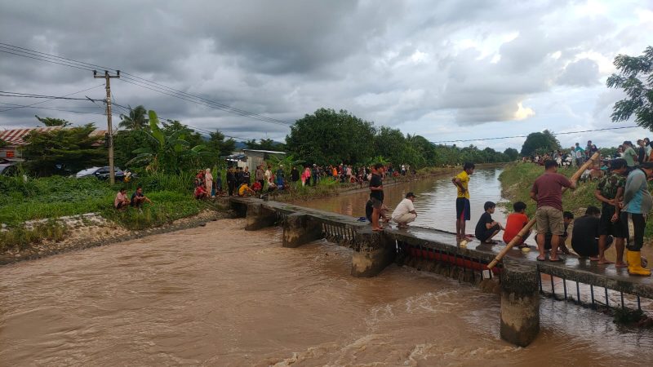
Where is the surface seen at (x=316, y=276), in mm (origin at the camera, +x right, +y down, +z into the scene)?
(-232, 2110, 8977)

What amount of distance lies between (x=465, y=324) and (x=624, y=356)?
1.98m

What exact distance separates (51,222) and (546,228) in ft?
43.5

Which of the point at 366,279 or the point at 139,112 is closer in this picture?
the point at 366,279

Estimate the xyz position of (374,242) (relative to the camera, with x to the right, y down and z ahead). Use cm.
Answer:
(104, 129, 862)

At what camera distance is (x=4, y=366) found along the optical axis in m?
5.38

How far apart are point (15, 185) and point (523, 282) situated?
17676 mm

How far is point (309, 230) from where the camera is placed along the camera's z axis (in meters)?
12.2

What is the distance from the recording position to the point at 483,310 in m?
6.65

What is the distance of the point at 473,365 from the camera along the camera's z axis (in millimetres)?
5043

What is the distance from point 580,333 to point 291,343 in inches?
165

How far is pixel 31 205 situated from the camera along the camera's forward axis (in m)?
13.1

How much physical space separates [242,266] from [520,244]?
6.38 m

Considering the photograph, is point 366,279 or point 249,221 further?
point 249,221

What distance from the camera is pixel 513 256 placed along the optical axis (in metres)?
6.29

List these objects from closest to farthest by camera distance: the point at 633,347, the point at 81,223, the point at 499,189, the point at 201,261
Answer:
the point at 633,347 → the point at 201,261 → the point at 81,223 → the point at 499,189

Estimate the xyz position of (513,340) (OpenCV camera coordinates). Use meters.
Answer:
(2.58, 2.16, 5.42)

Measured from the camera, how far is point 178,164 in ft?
63.2

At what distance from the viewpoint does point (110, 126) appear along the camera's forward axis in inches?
745

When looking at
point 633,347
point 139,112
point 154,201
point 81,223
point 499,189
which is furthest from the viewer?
point 139,112

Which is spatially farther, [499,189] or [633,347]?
[499,189]

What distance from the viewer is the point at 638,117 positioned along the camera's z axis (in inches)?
590

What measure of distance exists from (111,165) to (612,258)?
64.8 ft
